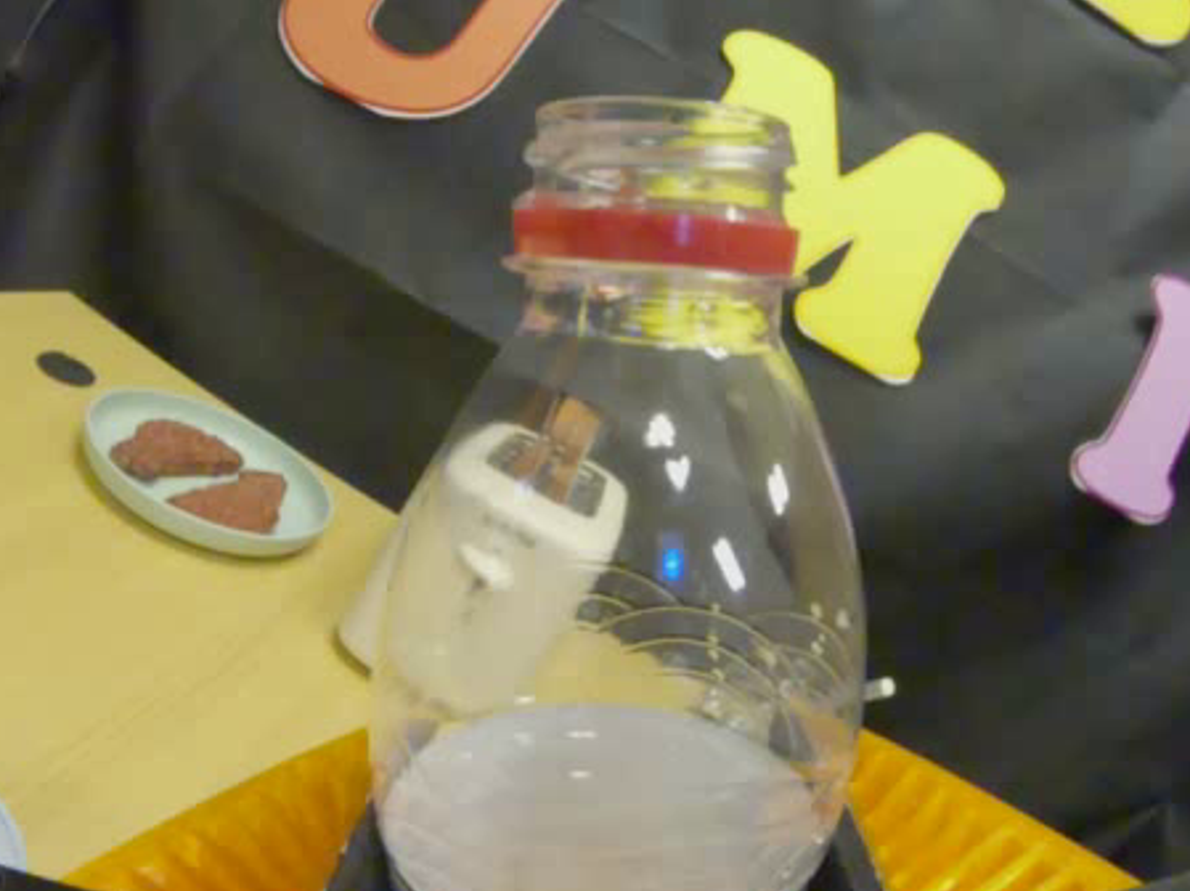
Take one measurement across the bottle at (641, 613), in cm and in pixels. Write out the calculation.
Real size ≈ 5.7 cm
Endpoints: (380, 613), (860, 613)
Size in the image = 860 - 380 = 480 px
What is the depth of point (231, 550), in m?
0.562
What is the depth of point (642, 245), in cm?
9.3
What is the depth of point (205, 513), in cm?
57.9
